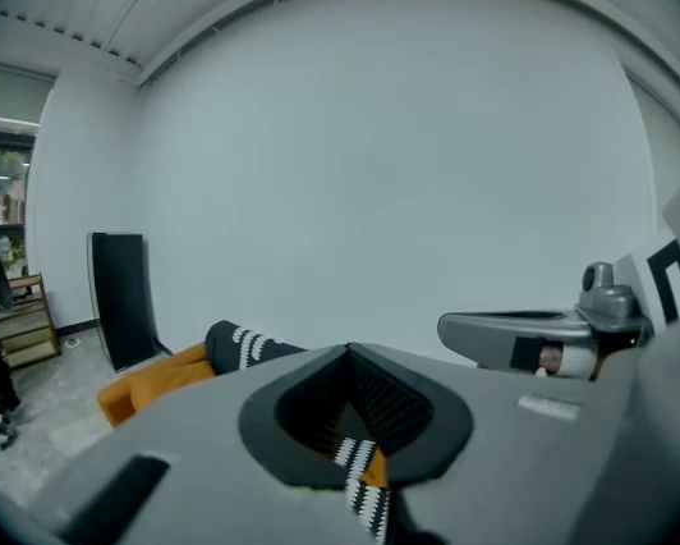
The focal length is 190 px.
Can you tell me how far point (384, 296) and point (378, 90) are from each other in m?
0.752

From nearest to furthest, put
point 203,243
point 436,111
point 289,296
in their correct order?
point 436,111, point 289,296, point 203,243

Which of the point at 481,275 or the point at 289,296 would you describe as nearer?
the point at 481,275

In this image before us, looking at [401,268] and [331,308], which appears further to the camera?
[331,308]

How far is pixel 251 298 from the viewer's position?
837 mm

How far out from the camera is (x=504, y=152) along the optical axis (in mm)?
446

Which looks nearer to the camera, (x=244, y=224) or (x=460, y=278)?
(x=460, y=278)

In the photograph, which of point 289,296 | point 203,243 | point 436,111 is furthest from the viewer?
point 203,243

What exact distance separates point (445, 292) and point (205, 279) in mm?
1128

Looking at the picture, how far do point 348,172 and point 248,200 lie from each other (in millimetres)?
454

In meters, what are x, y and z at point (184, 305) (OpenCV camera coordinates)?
(-0.991, 0.227, 1.045)

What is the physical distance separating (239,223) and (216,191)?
243mm

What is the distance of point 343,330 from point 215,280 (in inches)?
27.55

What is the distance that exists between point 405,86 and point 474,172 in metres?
0.397

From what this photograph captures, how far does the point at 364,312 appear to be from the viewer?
68.2 centimetres

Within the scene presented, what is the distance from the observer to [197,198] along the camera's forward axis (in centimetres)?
86.9

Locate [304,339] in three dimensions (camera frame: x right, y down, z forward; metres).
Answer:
(-0.144, 0.279, 0.779)

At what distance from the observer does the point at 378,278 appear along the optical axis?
647mm

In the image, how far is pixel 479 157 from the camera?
47.7cm

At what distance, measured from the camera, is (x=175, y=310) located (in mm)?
1102

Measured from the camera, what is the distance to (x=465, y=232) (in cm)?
53.8

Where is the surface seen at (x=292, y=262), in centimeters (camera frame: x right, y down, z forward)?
(-18.7, -3.6, 73.9)

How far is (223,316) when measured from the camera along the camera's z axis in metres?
0.922
